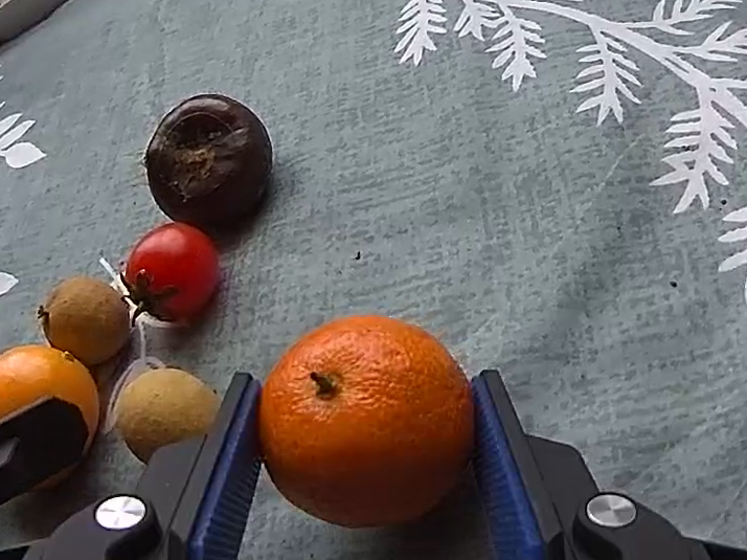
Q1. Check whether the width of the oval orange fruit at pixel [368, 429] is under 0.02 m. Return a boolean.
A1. false

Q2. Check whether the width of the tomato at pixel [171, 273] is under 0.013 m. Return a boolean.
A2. false

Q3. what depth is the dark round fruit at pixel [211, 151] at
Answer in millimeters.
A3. The depth is 193 mm.

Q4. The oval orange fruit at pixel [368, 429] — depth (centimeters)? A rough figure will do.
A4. The depth is 10 cm.

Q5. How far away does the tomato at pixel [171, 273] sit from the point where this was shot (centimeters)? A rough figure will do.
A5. The camera is 17 cm from the tomato at pixel [171, 273].

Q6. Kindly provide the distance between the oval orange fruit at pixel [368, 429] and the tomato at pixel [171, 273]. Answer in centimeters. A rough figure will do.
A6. Roughly 9 cm in a straight line.

